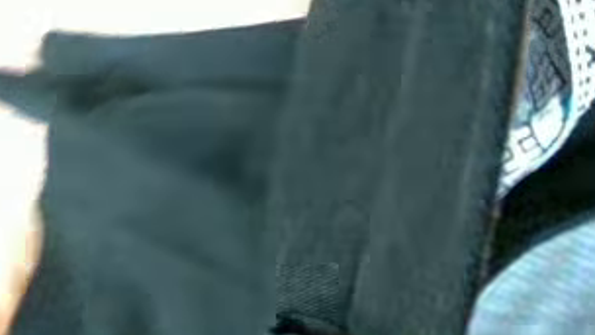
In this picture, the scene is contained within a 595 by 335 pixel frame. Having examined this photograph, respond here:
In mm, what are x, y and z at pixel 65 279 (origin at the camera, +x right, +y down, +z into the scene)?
(-148, 72, 414)

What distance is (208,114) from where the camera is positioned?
0.356 m

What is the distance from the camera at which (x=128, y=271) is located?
1.266 feet

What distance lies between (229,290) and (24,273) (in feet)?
0.566

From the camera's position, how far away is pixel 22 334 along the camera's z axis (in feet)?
1.427

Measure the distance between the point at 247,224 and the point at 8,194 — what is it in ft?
0.668

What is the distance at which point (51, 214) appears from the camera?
419mm

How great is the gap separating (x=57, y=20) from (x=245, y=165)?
18.2 centimetres

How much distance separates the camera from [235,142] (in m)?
0.345

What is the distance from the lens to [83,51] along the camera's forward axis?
413mm

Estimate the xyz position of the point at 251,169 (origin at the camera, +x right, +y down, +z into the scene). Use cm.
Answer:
(-2.4, 0.1, 33.8)

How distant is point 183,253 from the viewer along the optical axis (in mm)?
361

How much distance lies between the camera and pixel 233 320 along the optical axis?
343mm

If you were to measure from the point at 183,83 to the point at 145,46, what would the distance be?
1.52 inches

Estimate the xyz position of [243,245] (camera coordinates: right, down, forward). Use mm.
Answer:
(-28, 42, 339)

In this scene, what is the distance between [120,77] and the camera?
0.394 meters
